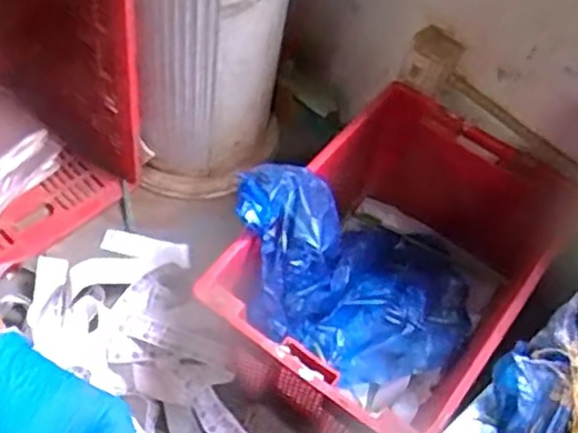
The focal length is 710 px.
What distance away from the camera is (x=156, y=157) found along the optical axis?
1507 mm

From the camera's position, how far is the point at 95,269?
4.602ft

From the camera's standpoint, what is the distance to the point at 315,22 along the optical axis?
5.775 feet

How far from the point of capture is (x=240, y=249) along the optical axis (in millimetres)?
1155

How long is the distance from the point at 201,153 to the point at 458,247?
22.23 inches

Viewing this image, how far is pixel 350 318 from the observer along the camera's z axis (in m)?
1.319

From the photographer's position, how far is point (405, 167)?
1.434m

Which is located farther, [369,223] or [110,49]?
[369,223]

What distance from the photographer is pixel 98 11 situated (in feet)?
4.090

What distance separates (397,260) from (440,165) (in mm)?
220

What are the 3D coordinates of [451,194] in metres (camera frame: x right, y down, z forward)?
(0.318, -0.041, 1.403)

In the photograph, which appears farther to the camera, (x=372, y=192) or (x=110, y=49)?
(x=372, y=192)

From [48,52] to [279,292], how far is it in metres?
0.674

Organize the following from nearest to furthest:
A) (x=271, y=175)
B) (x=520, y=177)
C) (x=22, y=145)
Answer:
1. (x=271, y=175)
2. (x=520, y=177)
3. (x=22, y=145)

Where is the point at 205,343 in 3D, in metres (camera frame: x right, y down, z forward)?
(-0.154, 0.233, 1.278)

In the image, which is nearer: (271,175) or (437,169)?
(271,175)

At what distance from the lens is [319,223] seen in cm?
117.6

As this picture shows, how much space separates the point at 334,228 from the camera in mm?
1210

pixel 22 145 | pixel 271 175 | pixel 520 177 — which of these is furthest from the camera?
pixel 22 145

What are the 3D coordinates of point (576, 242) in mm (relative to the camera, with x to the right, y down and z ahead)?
(515, 48, 1295)

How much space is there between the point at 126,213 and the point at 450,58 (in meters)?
0.716

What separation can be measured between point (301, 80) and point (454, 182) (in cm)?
43.6

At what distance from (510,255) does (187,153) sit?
2.239 feet
